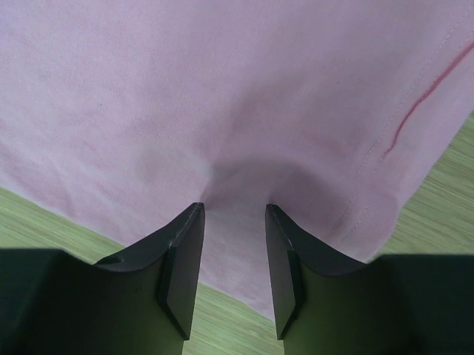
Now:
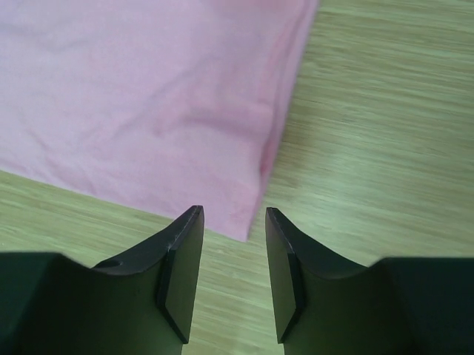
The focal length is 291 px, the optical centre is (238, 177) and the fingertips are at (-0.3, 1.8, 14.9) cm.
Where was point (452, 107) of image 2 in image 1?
out of view
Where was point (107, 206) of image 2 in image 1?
[88, 236]
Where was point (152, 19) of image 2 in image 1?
out of view
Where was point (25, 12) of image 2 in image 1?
out of view
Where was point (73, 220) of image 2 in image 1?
[27, 240]
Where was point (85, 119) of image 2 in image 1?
[76, 93]
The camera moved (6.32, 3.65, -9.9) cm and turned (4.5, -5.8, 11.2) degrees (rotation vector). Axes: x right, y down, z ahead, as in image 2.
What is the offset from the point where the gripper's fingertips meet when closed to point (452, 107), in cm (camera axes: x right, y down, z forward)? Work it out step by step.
In image 1: out of view, so can't triangulate
Depth ≈ 20.5 cm
Right of the camera ≈ 15.3 cm
Down from the camera ≈ -5.0 cm
From the fingertips = (right, down, depth) - fingertips = (15.3, -5.0, 20.5) - (-0.3, 1.8, 14.9) = (15.6, -6.8, 5.6) cm
Between the fingers? no
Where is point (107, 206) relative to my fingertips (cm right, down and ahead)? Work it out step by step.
In image 1: (88, 236)
Lens distortion: small
With the camera's turn undone = (88, 236) rotated by (-4.5, 5.8, -11.2) degrees = (136, 282)
Parallax in y = 282 - 206 = 76 px
Pixels from centre = 282 - 177 = 105 px
Depth = (focal length * move down - pixels from centre * move ahead) / parallax = (291 * 3.65 - 105 * (-9.9)) / 76 = (1062.15 - (-1039.5)) / 76 = 2101.65 / 76 = 27.7 cm
Right of the camera = (x - centre x) * depth / focal length = (107 - 238) * 27.7 / 291 = -12.5 cm
Down from the camera = (y - centre y) * depth / focal length = (206 - 177) * 27.7 / 291 = 2.8 cm
From the fingertips = (right, down, depth) - fingertips = (-12.5, 2.8, 27.7) - (-0.3, 1.8, 14.9) = (-12.2, 1.0, 12.8) cm
Between the fingers? no
